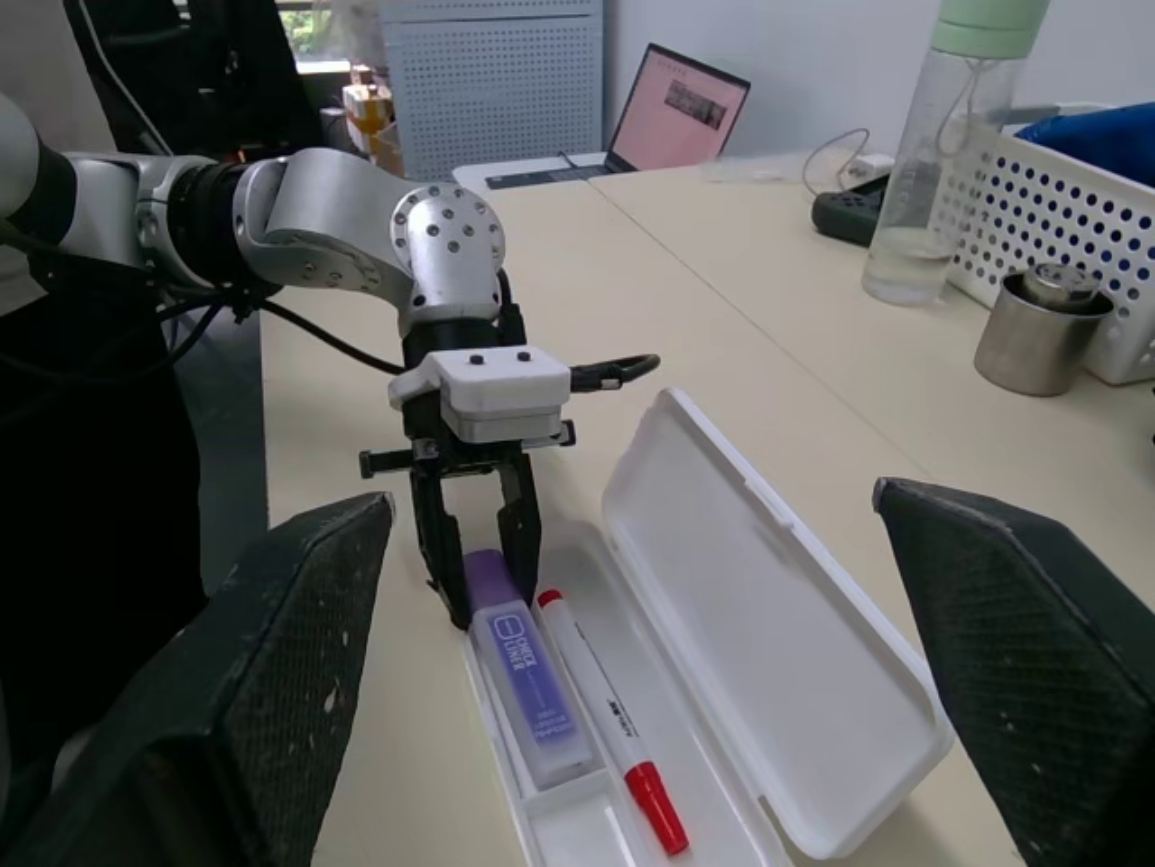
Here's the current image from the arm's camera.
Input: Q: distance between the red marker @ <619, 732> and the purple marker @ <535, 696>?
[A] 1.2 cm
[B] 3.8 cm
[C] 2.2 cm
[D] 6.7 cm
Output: [B] 3.8 cm
